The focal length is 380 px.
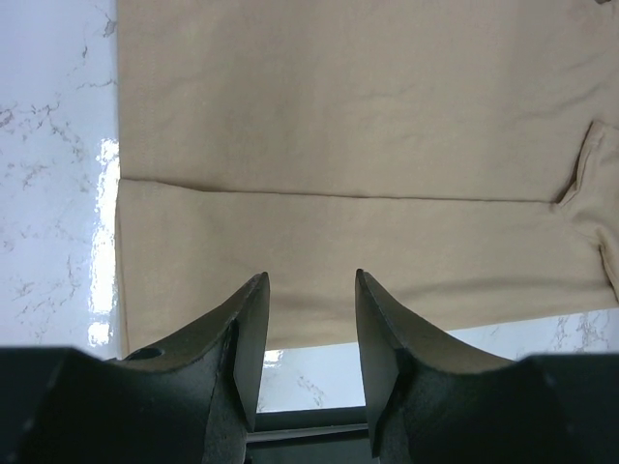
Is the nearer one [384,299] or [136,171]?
[384,299]

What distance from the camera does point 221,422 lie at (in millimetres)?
74

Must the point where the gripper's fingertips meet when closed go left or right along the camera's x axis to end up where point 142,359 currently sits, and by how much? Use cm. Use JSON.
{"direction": "left", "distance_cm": 3.0}

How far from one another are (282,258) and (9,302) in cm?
18.5

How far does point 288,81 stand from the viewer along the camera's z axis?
0.28 metres

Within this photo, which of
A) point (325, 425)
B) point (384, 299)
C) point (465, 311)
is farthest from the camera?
point (465, 311)

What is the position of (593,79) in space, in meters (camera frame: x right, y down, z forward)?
(0.280, -0.155, 0.377)

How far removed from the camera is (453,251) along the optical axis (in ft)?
1.18

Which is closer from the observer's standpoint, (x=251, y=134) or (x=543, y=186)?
(x=251, y=134)

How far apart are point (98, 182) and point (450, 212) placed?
0.940 ft

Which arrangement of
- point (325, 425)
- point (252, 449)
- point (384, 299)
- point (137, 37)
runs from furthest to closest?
point (325, 425) > point (252, 449) > point (137, 37) > point (384, 299)

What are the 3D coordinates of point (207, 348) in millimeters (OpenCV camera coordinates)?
(-22, 23, 77)

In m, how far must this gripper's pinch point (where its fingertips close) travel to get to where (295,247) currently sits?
0.16

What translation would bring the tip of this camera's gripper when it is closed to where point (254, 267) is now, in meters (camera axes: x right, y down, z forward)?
(-0.045, 0.008, 0.147)

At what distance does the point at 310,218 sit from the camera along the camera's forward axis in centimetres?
30.4

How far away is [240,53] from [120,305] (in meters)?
0.20

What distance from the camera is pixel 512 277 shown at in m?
0.39

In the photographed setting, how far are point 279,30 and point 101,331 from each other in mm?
248

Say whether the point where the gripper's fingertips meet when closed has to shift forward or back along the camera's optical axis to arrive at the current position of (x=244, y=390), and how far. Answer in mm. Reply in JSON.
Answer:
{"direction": "back", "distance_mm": 54}

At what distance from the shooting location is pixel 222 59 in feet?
0.85

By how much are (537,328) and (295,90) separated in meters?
0.37

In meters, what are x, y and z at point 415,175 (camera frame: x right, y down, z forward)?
(0.087, -0.051, 0.329)

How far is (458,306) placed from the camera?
37.7 cm

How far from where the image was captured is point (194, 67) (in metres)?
0.25

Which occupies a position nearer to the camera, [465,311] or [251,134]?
[251,134]

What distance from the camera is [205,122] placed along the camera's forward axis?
0.26 m

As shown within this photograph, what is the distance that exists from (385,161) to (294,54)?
110 mm
